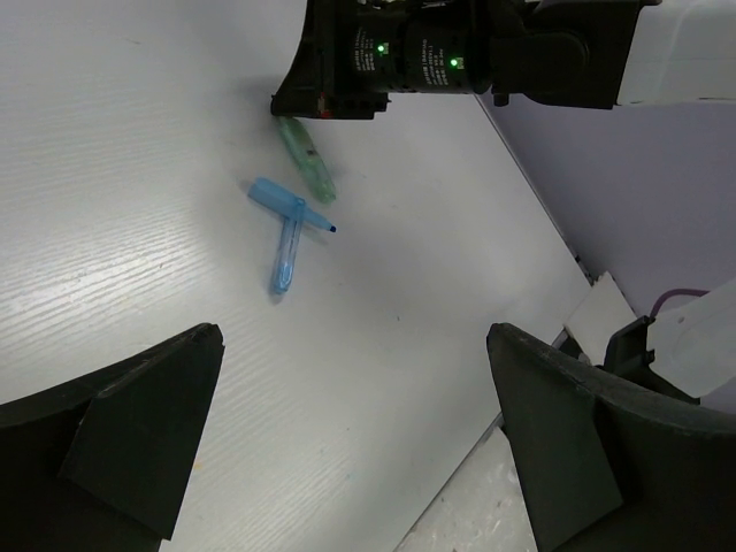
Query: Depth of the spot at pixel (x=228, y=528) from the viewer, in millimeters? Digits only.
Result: 280
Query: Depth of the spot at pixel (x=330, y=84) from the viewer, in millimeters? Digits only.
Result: 342
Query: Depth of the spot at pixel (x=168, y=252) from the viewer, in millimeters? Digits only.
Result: 319
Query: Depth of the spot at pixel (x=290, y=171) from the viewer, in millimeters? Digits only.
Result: 413
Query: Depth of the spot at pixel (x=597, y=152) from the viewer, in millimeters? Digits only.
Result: 661
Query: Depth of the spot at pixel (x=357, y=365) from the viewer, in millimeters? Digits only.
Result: 381
